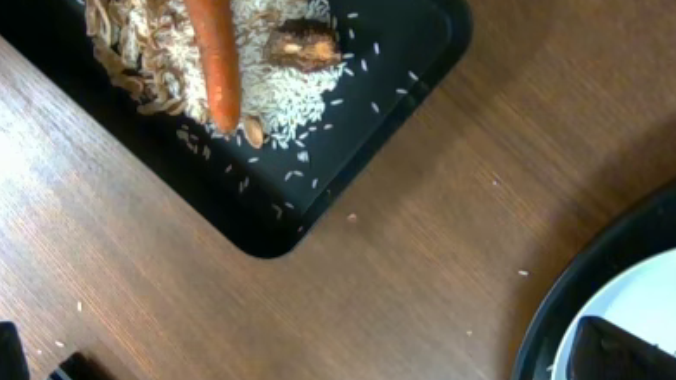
measured depth of the point at (334, 291): 37 centimetres
farther target (the point at (75, 144), the point at (289, 9)): the point at (75, 144)
depth margin the point at (255, 196) over the point at (638, 218): 5 centimetres
sensor-to-point at (191, 107) distance: 35 centimetres
the point at (420, 294) depth from viewpoint: 36 centimetres
the point at (334, 291) distance from the point at (420, 294): 6 centimetres
the point at (638, 218) distance from the point at (255, 196): 22 centimetres
